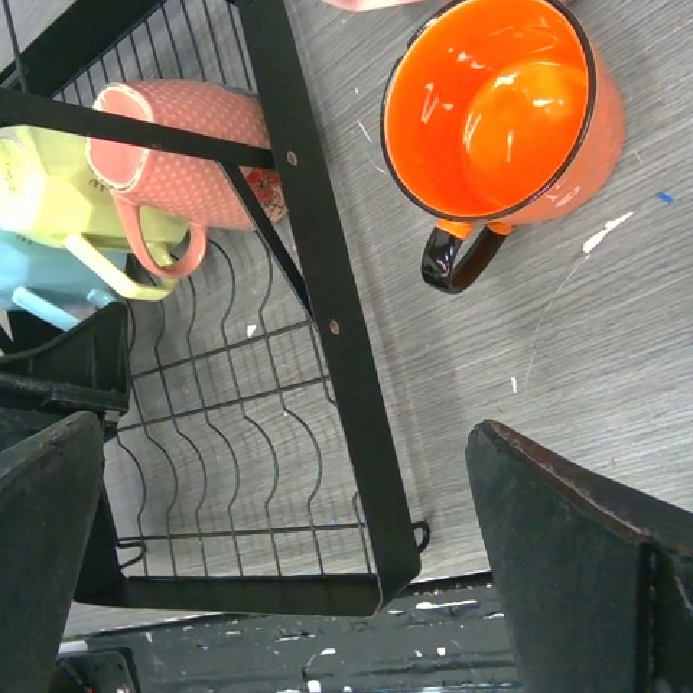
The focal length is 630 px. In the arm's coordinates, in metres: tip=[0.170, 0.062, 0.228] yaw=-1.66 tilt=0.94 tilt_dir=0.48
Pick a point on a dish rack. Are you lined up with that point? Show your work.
Dish rack: at (254, 520)
Where the gripper would land, going straight down: (539, 345)
Error right in the picture ≈ -0.179 m
Error up in the picture ≈ -0.132 m
Picture right, in the arm's axes = (cos(yaw), sin(yaw)) = (cos(-1.66), sin(-1.66)) = (-0.089, -0.996)
Picture up, in the arm's axes = (-sin(yaw), cos(yaw)) = (0.996, -0.089)
Move = error right × picture right + error up × picture up = -0.179 × (-0.089, -0.996) + (-0.132) × (0.996, -0.089) = (-0.116, 0.190) m
Goal = tip + move = (0.170, 0.062) + (-0.116, 0.190) = (0.054, 0.252) m
Length of the move = √((-0.116)² + 0.190²) = 0.223 m
Lined up (within 0.02 m)? 0.223 ≥ 0.02, so no
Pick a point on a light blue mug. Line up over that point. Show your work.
Light blue mug: at (29, 277)
Where the gripper would land, going straight down: (539, 345)
Error right in the picture ≈ -0.296 m
Error up in the picture ≈ 0.034 m
Picture right, in the arm's axes = (cos(yaw), sin(yaw)) = (cos(-1.66), sin(-1.66)) = (-0.089, -0.996)
Picture up, in the arm's axes = (-sin(yaw), cos(yaw)) = (0.996, -0.089)
Move = error right × picture right + error up × picture up = -0.296 × (-0.089, -0.996) + 0.034 × (0.996, -0.089) = (0.060, 0.292) m
Goal = tip + move = (0.170, 0.062) + (0.060, 0.292) = (0.230, 0.354) m
Length of the move = √(0.060² + 0.292²) = 0.298 m
Lined up already (within 0.02 m)? 0.298 ≥ 0.02, so no
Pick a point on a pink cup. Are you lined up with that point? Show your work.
Pink cup: at (178, 184)
Where the gripper would land, going straight down: (539, 345)
Error right in the picture ≈ -0.148 m
Error up in the picture ≈ 0.081 m
Picture right, in the arm's axes = (cos(yaw), sin(yaw)) = (cos(-1.66), sin(-1.66)) = (-0.089, -0.996)
Picture up, in the arm's axes = (-sin(yaw), cos(yaw)) = (0.996, -0.089)
Move = error right × picture right + error up × picture up = -0.148 × (-0.089, -0.996) + 0.081 × (0.996, -0.089) = (0.094, 0.140) m
Goal = tip + move = (0.170, 0.062) + (0.094, 0.140) = (0.264, 0.202) m
Length of the move = √(0.094² + 0.140²) = 0.169 m
Lined up (within 0.02 m)? 0.169 ≥ 0.02, so no
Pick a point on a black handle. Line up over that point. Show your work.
Black handle: at (449, 273)
Where the gripper would land, going straight down: (539, 345)
Error right in the picture ≈ -0.021 m
Error up in the picture ≈ 0.037 m
Picture right, in the arm's axes = (cos(yaw), sin(yaw)) = (cos(-1.66), sin(-1.66)) = (-0.089, -0.996)
Picture up, in the arm's axes = (-sin(yaw), cos(yaw)) = (0.996, -0.089)
Move = error right × picture right + error up × picture up = -0.021 × (-0.089, -0.996) + 0.037 × (0.996, -0.089) = (0.039, 0.018) m
Goal = tip + move = (0.170, 0.062) + (0.039, 0.018) = (0.209, 0.080) m
Length of the move = √(0.039² + 0.018²) = 0.043 m
Lined up already (within 0.02 m)? 0.043 ≥ 0.02, so no
